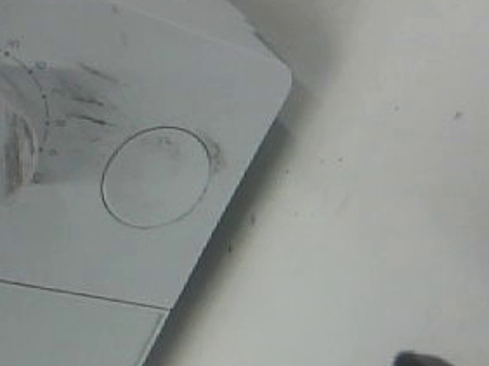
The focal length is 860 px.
**Do you know how wide the round button seen at (158, 174) is? Answer in centimeters. Reply in plain English.**
Roughly 3.5 centimetres.

